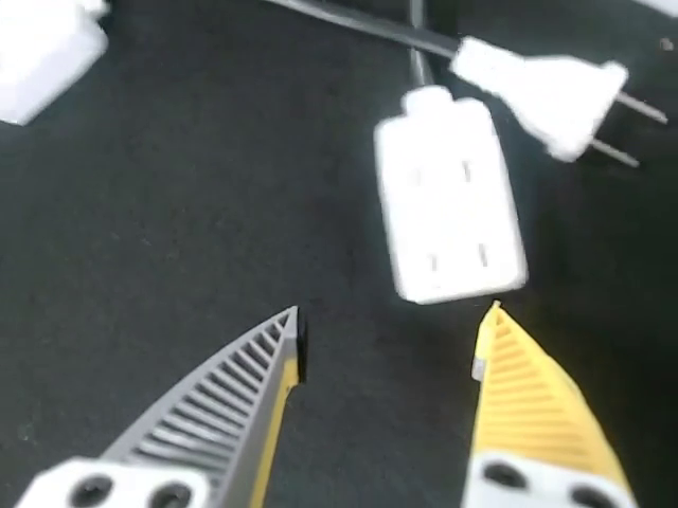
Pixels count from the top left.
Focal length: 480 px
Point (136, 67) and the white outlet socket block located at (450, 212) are 0.122 m apart.
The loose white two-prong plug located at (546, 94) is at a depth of 0.121 m.
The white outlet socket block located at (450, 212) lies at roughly 0.122 m from the camera.
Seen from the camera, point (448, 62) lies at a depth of 0.141 m.
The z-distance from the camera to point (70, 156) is 0.175 m.
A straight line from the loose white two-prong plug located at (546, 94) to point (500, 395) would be 0.076 m long.
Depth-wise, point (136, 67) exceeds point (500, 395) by 0.077 m.
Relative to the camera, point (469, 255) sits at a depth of 0.120 m.
